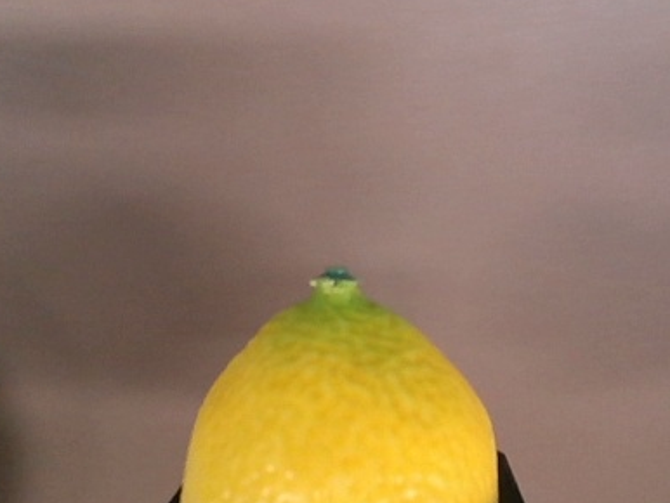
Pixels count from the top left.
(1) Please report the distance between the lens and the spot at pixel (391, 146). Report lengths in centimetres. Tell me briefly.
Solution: Looks like 26.9cm.
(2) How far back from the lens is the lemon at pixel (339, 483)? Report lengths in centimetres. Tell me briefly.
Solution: I'd estimate 10.1cm.
